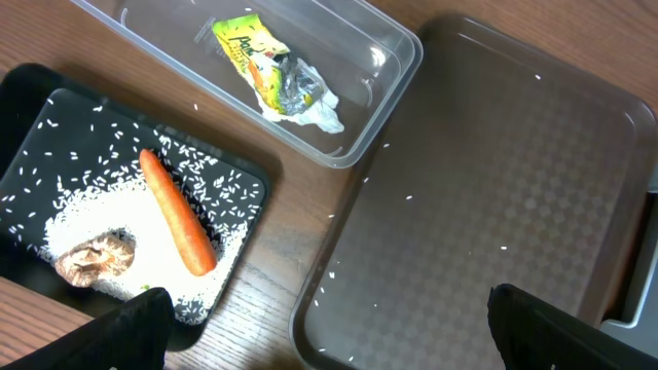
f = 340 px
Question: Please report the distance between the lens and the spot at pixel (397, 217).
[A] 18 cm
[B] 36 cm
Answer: B

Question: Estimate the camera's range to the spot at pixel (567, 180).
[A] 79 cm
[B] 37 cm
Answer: B

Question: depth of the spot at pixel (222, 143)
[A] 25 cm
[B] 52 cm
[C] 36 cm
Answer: C

